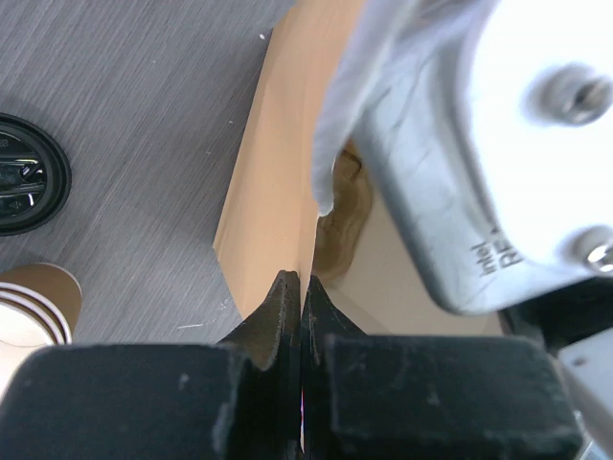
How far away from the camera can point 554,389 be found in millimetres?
33

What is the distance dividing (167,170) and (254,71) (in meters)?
0.119

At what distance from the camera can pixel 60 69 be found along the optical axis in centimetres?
29.4

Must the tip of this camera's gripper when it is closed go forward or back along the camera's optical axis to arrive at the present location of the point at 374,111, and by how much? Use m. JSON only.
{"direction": "back", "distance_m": 0.099}

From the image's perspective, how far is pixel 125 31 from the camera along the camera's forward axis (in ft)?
0.992

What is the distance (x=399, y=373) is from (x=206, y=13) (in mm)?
360

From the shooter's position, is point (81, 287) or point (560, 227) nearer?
point (560, 227)

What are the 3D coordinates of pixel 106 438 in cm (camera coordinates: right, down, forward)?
(-1.6, 1.6, 2.9)

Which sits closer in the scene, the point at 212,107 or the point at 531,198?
the point at 531,198

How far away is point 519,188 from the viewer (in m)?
0.042

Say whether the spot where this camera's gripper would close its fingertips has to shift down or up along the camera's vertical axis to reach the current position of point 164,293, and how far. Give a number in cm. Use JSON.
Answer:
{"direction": "down", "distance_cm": 4.0}

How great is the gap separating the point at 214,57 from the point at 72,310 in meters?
0.238

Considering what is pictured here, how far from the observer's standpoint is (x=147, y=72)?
313 millimetres

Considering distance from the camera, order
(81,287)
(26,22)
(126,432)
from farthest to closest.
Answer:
(81,287), (26,22), (126,432)

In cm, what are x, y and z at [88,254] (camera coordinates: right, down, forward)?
(-19.3, 2.0, 32.8)

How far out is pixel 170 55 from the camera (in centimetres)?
31.6

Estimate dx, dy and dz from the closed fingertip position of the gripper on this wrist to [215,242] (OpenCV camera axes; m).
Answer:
(-0.084, -0.008, 0.207)

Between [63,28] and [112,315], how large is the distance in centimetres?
24.3

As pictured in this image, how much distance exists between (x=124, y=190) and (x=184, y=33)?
0.471ft

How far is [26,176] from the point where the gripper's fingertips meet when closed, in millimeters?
238

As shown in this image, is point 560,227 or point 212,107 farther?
point 212,107

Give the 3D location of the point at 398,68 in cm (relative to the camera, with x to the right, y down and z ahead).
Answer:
(1.2, -2.2, 5.0)

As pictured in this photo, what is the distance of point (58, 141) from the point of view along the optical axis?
0.304 meters

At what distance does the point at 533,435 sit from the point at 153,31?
364 millimetres

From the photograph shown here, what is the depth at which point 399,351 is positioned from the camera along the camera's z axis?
0.034m

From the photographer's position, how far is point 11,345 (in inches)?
8.60

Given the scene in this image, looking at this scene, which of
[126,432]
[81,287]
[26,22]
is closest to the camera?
[126,432]
